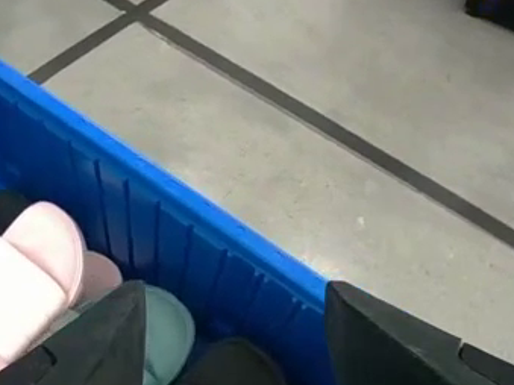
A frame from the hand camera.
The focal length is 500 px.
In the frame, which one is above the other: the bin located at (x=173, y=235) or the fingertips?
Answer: the bin located at (x=173, y=235)
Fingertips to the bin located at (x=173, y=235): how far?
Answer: 26.6 cm
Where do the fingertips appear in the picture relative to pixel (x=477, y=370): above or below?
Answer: above
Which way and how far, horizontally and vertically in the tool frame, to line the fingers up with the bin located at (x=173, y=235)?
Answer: left 3.2 cm, down 8.9 cm
